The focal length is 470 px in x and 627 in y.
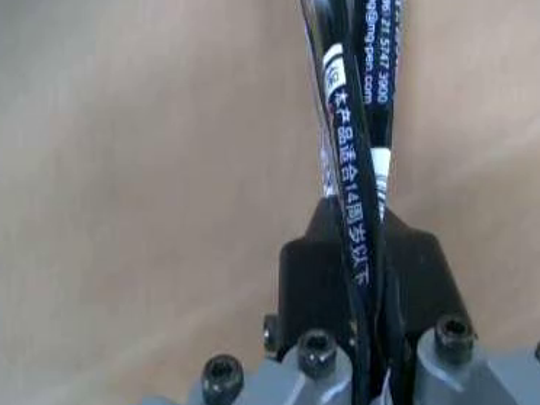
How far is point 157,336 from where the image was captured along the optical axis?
0.17 metres

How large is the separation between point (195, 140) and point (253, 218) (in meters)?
0.04

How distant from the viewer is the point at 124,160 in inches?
7.84

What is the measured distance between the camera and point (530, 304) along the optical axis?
0.449ft

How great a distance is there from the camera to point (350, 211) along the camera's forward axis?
11.5cm

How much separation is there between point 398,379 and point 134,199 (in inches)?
5.02

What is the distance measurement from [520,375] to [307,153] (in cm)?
11.2

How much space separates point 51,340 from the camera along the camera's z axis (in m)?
0.18

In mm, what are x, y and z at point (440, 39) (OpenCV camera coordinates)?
(66, -47, 177)

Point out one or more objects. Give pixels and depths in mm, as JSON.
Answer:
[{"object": "dark wrapper", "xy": [352, 89], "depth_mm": 120}]

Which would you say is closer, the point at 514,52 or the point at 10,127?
the point at 514,52

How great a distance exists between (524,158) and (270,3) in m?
0.11

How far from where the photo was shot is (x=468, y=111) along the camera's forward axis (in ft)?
0.54

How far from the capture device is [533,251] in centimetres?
14.2

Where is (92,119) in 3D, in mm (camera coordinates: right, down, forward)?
(-78, -27, 212)

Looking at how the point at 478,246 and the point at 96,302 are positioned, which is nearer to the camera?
the point at 478,246

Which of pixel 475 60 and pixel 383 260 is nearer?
pixel 383 260

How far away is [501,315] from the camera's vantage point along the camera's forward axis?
13.8cm
